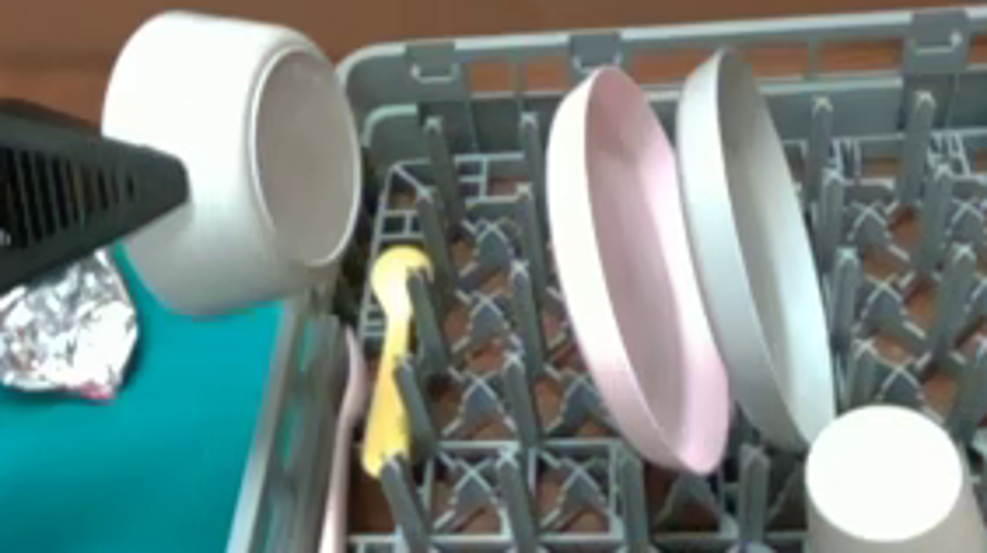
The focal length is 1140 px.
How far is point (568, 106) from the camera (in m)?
0.463
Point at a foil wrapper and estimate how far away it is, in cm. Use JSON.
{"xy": [50, 341], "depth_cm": 64.2}
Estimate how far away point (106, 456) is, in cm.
62.9
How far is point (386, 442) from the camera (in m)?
0.546
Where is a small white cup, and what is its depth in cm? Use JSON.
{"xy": [229, 99], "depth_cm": 39.4}
